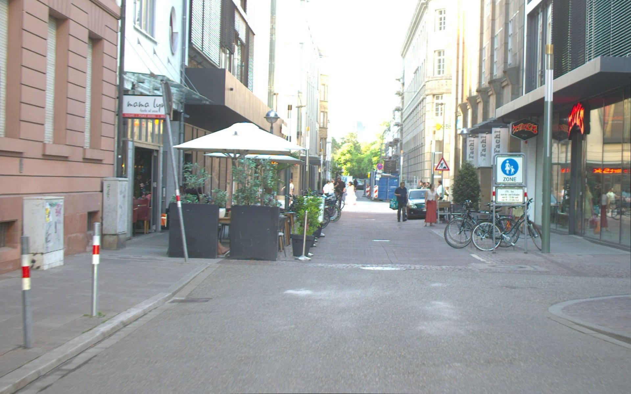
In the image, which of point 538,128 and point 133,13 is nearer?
point 133,13

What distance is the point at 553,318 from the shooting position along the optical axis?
12.9 metres

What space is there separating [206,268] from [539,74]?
23688 millimetres

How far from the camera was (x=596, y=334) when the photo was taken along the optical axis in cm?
1173

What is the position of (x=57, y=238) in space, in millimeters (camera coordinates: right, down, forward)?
(-3844, 682, 16921)

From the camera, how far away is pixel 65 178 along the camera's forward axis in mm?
18699

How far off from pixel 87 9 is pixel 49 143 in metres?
3.27

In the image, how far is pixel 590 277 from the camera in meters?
19.6

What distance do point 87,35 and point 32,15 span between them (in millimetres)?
3243

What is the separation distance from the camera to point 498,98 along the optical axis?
52.5 m

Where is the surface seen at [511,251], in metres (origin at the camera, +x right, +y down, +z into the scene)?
(4.60, 1.35, 26.10)

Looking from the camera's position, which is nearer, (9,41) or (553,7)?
(9,41)

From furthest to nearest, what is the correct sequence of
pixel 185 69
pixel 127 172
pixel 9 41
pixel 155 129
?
pixel 185 69, pixel 155 129, pixel 127 172, pixel 9 41

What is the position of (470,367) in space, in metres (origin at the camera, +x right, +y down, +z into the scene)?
(1.32, 1.46, 9.48)

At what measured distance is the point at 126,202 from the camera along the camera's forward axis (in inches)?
871

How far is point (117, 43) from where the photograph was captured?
2232cm

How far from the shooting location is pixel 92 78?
20.3 metres

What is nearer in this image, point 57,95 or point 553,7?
point 57,95

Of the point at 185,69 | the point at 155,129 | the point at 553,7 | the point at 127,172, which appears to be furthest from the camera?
the point at 553,7

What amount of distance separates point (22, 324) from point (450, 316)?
16.2 feet

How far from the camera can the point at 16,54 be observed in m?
16.6

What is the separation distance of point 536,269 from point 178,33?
42.7 ft

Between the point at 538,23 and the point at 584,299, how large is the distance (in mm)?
25599
